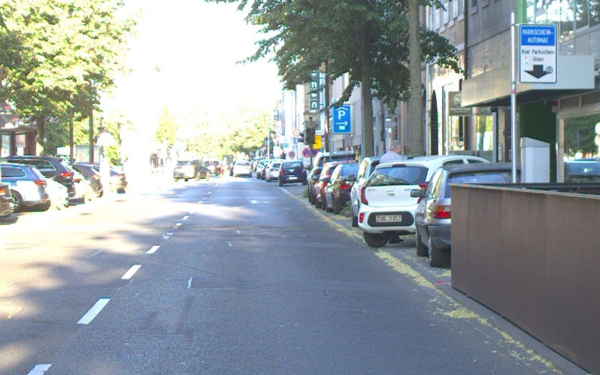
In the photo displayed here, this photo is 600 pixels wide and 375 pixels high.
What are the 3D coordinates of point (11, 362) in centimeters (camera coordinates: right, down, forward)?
(-206, 124, 1298)

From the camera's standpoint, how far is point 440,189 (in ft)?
88.6

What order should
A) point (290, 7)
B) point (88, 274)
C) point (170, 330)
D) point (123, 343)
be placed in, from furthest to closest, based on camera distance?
point (290, 7), point (88, 274), point (170, 330), point (123, 343)

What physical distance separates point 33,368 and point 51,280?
9.42 meters

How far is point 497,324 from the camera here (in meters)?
16.9

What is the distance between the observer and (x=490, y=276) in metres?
19.1

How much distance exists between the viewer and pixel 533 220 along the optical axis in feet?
53.3

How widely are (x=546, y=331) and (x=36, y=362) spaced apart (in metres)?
4.80

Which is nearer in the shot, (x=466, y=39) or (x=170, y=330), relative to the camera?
(x=170, y=330)

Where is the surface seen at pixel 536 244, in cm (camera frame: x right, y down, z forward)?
(210, 50, 1621)

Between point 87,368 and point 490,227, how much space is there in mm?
7597

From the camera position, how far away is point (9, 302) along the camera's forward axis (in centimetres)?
1835

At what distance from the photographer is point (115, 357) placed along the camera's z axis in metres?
13.3

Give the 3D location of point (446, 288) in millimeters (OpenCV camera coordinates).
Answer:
(1705, 1171, 21282)

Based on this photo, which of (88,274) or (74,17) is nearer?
(88,274)

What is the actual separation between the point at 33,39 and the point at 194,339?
32.1 m

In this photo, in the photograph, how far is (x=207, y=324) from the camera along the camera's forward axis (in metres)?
15.9

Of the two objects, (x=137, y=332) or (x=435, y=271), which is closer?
(x=137, y=332)

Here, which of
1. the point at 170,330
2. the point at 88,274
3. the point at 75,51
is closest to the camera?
the point at 170,330

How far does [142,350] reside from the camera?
13788 millimetres

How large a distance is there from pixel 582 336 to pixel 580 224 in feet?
2.79

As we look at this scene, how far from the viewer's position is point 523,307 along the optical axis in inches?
665

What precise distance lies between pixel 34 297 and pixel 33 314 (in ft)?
7.02
